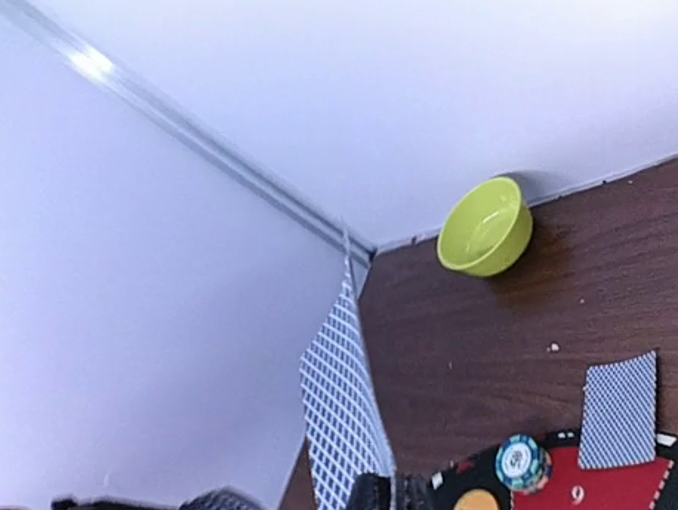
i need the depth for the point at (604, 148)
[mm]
429

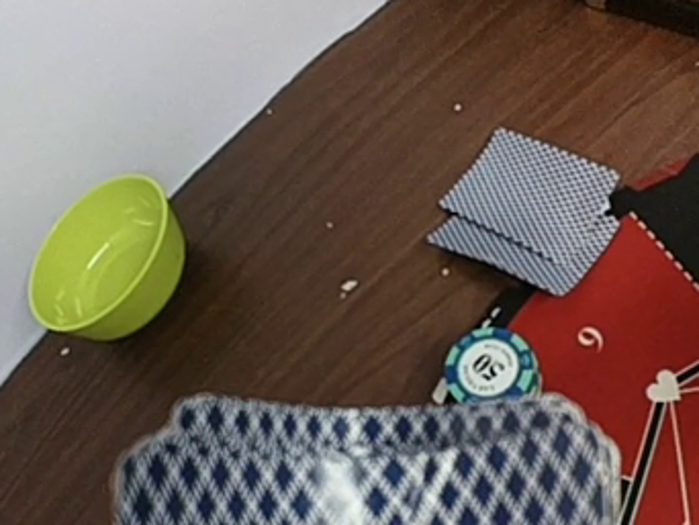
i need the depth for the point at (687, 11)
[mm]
377

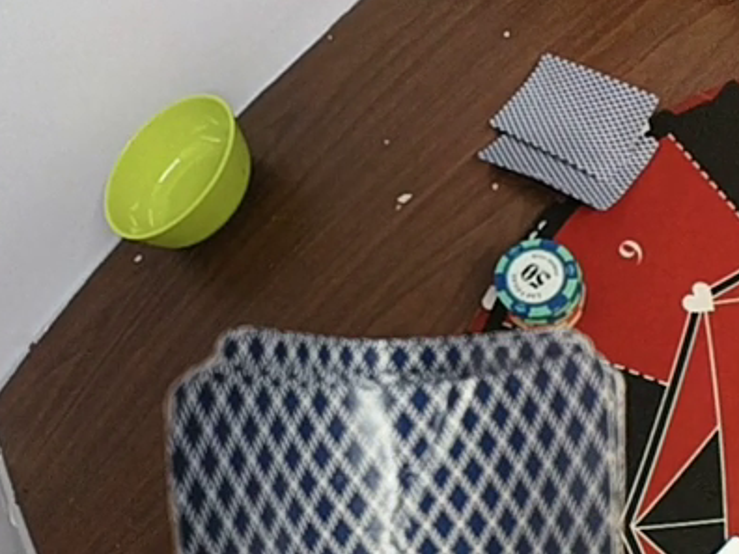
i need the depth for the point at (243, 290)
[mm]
394

